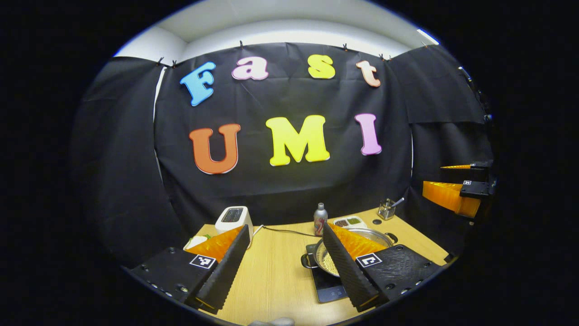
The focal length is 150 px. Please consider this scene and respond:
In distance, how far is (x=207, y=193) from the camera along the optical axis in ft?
2.441

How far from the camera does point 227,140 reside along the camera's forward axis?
72.5 cm

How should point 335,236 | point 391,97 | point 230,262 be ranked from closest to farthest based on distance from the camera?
point 230,262, point 335,236, point 391,97

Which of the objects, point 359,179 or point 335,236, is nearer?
point 335,236

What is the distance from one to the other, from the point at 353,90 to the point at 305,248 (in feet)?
3.343

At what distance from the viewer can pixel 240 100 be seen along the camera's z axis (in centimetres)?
70.5

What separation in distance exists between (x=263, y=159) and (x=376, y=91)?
88.4 cm

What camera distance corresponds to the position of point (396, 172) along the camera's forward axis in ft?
2.410

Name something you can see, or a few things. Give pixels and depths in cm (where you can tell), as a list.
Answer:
- bottle (320, 219): 56.4 cm
- induction cooktop (329, 290)
- pot (326, 259)
- toaster (233, 219): 53.0 cm
- tabletop (275, 271): 38.9 cm

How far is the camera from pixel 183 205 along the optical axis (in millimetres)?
721

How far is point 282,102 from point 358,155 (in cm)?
56.9

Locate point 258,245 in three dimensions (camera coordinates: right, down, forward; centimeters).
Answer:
(-13.5, 41.0, 55.0)

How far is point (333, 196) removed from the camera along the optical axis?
0.824 m

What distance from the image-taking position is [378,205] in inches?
30.70

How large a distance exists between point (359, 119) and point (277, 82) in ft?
1.803

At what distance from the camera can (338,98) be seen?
0.761m

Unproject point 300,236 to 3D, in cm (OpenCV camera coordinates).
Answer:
(6.0, 37.9, 60.8)

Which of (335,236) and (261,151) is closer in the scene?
(335,236)
